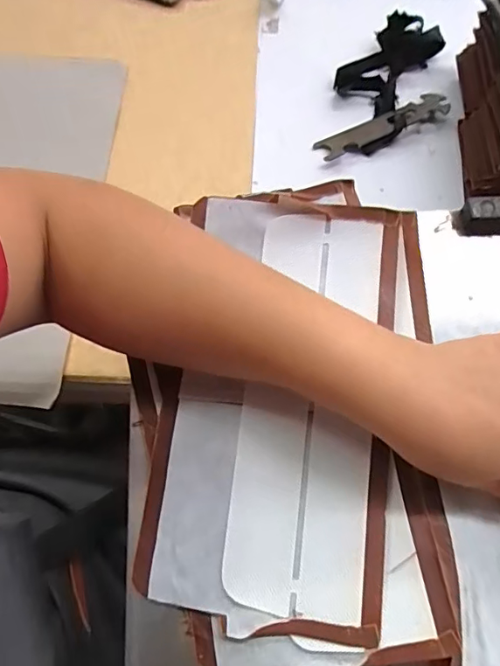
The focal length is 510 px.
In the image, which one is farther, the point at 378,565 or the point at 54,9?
the point at 54,9

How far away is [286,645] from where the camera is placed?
0.25 metres

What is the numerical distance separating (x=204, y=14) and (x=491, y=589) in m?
0.58

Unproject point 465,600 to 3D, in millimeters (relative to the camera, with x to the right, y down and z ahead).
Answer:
(104, 129, 245)

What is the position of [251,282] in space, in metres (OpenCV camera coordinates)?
(0.001, -0.024, 0.240)

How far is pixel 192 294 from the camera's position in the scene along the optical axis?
9.44 inches

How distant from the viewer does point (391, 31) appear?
1.685 ft

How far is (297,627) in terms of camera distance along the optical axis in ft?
0.81

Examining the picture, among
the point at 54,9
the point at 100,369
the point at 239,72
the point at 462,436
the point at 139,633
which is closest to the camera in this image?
the point at 462,436

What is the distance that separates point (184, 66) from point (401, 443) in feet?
1.52

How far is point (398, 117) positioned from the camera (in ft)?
1.60

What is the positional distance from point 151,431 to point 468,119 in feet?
1.36

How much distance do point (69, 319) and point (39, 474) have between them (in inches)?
9.08

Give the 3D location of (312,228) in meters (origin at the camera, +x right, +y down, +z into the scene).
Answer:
(0.038, -0.063, 0.305)

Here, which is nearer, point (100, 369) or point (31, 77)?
point (100, 369)

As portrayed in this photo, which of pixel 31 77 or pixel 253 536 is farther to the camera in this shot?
pixel 31 77

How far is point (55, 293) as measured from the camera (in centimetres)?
27.2

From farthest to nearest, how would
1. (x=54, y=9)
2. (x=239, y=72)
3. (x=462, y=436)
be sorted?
(x=54, y=9) > (x=239, y=72) > (x=462, y=436)

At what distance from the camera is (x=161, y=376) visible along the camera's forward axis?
0.28 m

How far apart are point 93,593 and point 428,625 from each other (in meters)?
0.27

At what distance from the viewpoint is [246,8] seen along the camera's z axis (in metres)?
0.55

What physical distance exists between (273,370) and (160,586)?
0.13 m

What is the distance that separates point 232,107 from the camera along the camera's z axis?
504 mm
